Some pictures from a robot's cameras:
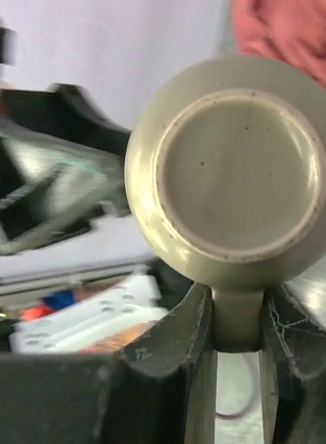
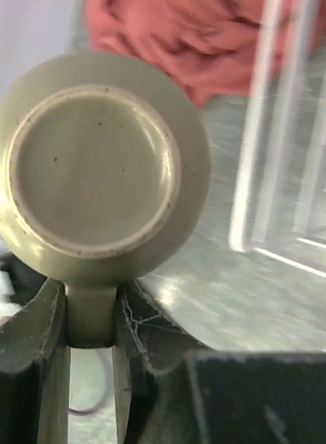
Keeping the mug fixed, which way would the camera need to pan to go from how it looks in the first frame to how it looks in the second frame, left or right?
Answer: Right.
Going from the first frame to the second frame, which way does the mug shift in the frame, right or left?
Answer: Left.
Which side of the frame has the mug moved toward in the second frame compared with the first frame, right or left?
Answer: Left.
